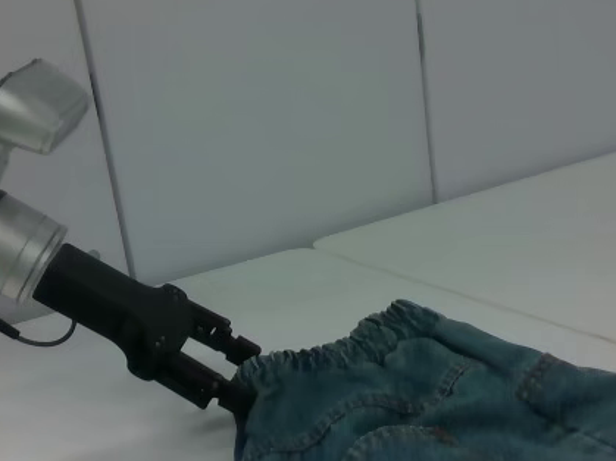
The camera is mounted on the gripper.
<question>Checking: how far is the waistband located at (365, 341) from point (265, 295) in m?</question>
<answer>0.252 m or so.</answer>
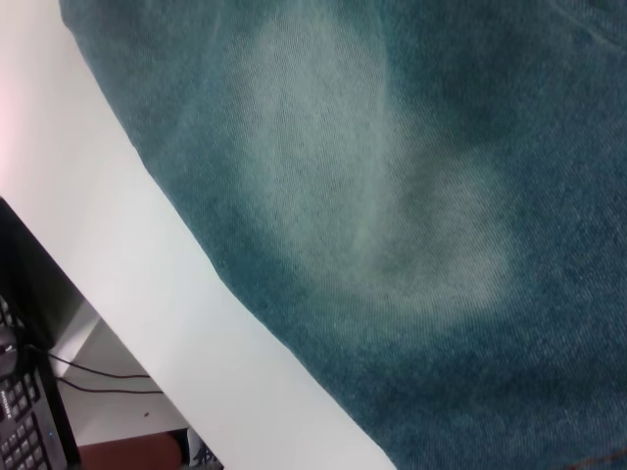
<question>Checking: how far is the black keyboard located at (19, 420) from point (209, 290) in m?</question>
<answer>0.536 m or so.</answer>
